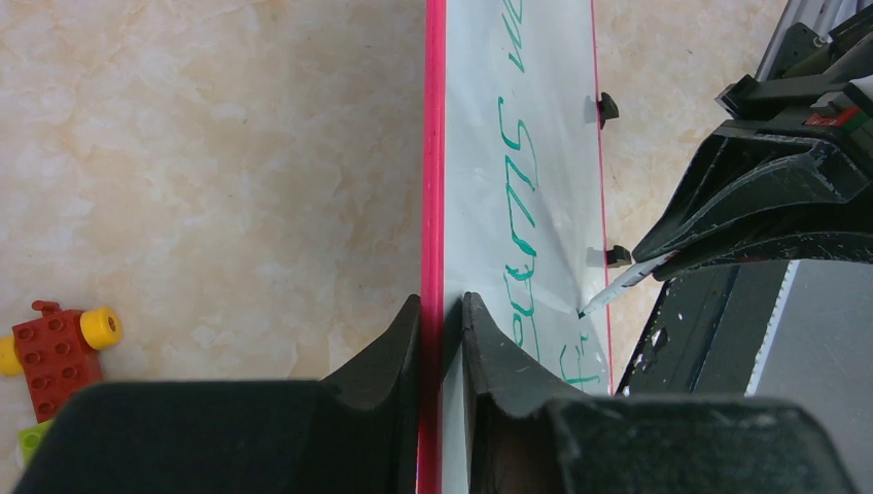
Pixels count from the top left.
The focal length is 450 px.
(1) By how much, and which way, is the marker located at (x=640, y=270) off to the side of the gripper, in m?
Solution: 0.113 m to the right to line up with the marker located at (x=640, y=270).
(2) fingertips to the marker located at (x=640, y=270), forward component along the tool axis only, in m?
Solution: 0.073 m in the pointing direction.
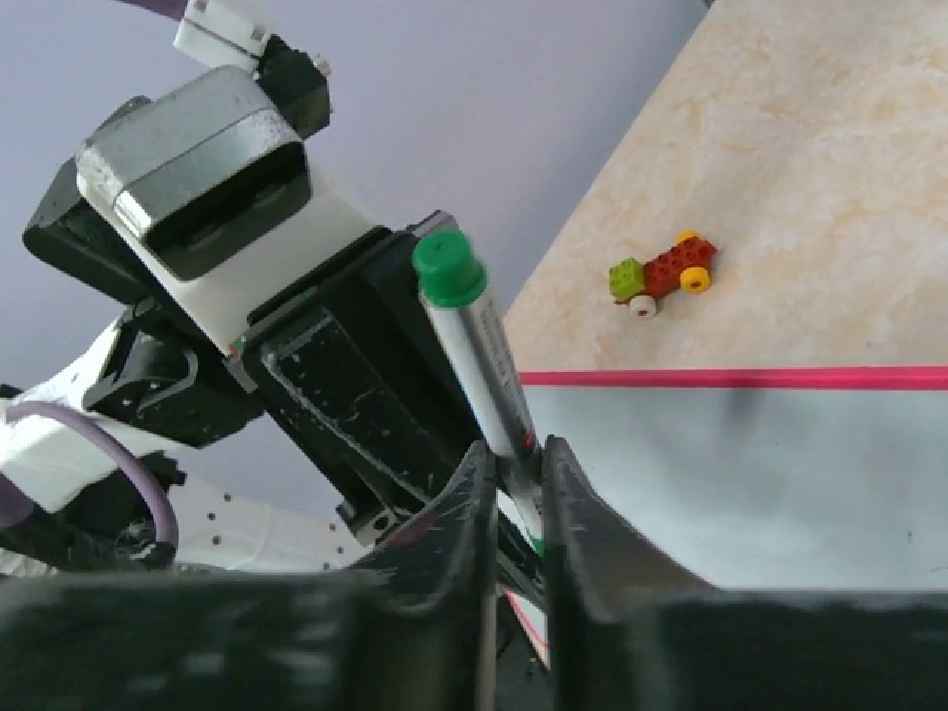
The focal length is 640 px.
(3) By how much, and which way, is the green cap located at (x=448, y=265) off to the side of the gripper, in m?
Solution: 0.010 m to the left to line up with the green cap located at (x=448, y=265).
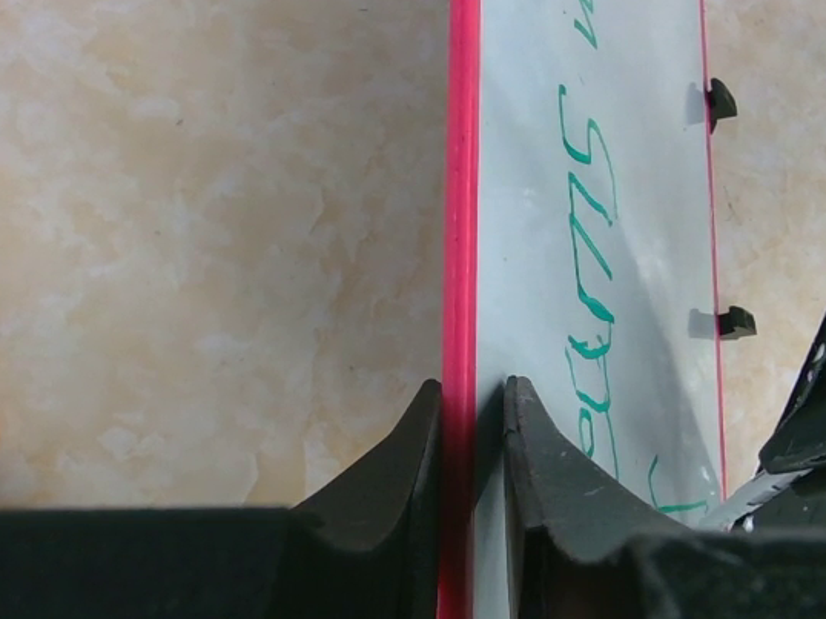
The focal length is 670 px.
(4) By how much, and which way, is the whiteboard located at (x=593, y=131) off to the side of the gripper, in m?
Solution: 0.039 m to the right to line up with the whiteboard located at (x=593, y=131).
